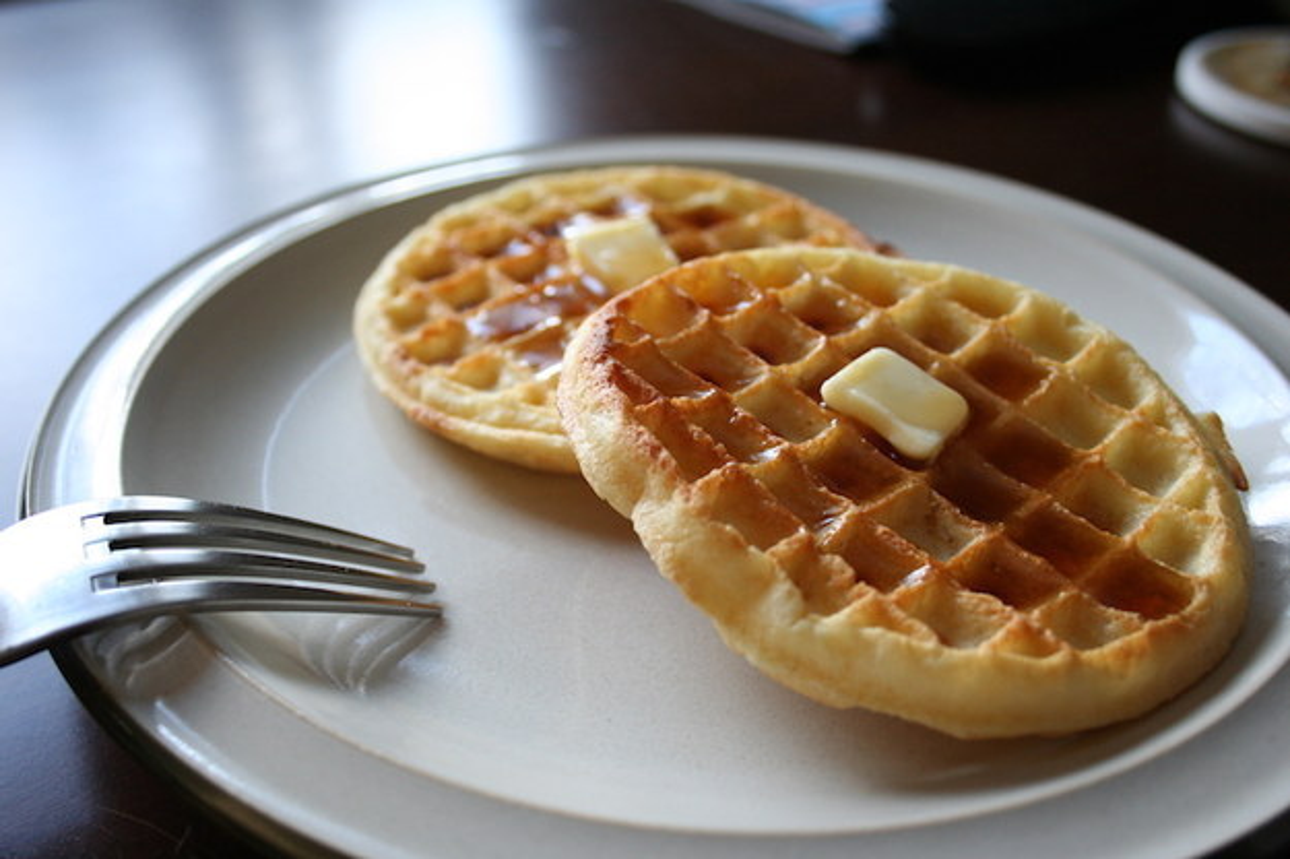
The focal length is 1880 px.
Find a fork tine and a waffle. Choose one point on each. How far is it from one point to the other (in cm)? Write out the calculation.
Fork tine: pixel (250, 568), depth ~ 25.4 cm
Waffle: pixel (894, 539), depth ~ 25.5 cm
Offset across the image ~ 8.7 cm
Depth offset = 25.5 - 25.4 = 0.1 cm
Total distance = sqrt(offset across the image**2 + depth offset**2) = sqrt(8.7**2 + 0.1**2) = 8.7 cm
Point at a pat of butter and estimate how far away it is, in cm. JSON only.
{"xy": [898, 401], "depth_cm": 27.3}
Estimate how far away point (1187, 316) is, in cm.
32.1
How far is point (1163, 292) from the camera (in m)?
0.33
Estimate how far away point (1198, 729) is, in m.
0.23
